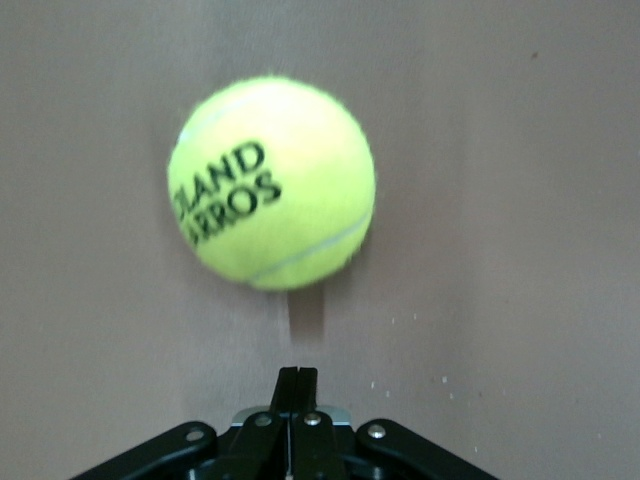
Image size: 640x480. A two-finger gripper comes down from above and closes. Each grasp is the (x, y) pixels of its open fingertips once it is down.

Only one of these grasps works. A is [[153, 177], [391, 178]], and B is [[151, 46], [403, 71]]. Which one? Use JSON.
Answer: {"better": "A", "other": "slips"}

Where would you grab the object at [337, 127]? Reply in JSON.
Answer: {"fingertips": [[148, 136], [389, 233]]}

